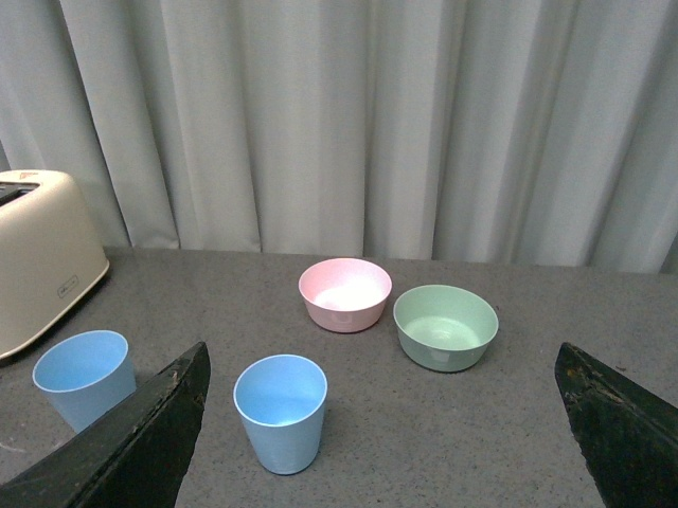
What's the straight-line gap from fingertip to the cup at pixel 281,391 in millimeters? No need to be exact. Answer: approx 321 millimeters
